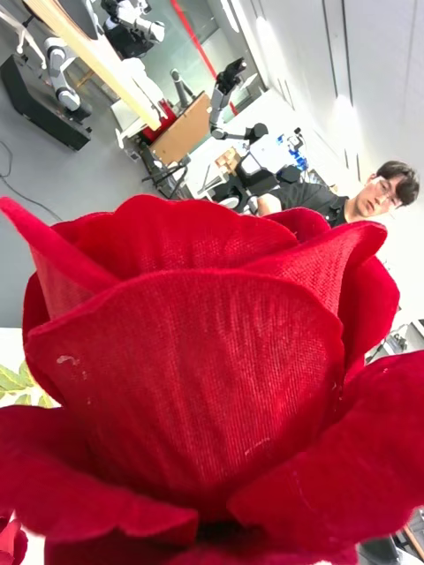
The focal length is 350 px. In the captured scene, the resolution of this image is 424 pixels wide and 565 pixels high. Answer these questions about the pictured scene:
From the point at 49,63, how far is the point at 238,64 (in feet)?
6.320

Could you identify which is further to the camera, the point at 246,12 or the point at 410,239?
the point at 246,12

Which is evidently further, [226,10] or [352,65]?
[226,10]

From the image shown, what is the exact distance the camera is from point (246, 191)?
86.91 inches

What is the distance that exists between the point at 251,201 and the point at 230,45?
16.391ft

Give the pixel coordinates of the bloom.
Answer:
(203, 380)

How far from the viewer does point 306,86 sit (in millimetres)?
4686

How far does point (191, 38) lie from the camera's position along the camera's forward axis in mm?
5625

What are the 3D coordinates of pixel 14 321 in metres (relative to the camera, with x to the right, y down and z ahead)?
(-0.871, 0.174, 1.534)

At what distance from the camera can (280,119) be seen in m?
5.555

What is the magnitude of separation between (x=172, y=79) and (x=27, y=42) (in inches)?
108.81

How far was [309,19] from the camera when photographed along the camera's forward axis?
3675mm

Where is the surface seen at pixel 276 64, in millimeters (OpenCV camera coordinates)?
(995, -3267, 5112)

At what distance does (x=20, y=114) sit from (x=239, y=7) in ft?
13.324

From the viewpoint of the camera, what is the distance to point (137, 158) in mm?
5360

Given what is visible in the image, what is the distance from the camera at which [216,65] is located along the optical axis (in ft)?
19.018

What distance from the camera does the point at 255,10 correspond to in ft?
15.331

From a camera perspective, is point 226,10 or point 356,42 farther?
point 226,10
